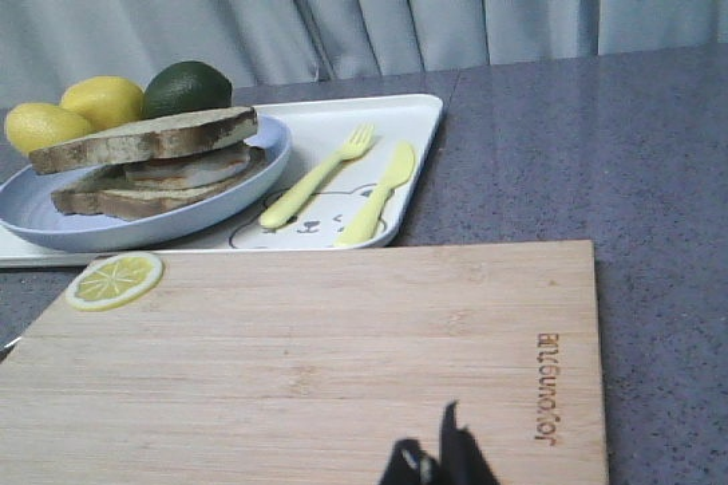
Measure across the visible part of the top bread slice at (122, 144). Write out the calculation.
Real size ≈ 16.5 cm
Edge pixels: (31, 161), (257, 121)
Apparent size = √((257 - 31)² + (161 - 121)²) = 230 px
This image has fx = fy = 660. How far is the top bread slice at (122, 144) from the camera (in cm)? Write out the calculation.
Depth = focal length × real size / apparent size = 660 × 16.5 / 230 = 47.3 cm
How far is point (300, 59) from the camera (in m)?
0.72
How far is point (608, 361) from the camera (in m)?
0.32
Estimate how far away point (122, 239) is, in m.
0.44
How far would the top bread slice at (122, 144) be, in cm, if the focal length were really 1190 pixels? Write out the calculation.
Depth = focal length × real size / apparent size = 1190 × 16.5 / 230 = 85.4 cm
